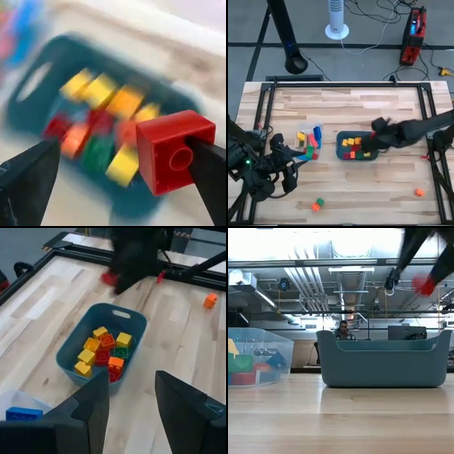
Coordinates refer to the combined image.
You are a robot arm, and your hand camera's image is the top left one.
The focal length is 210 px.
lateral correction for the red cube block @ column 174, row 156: 2.2 centimetres to the right
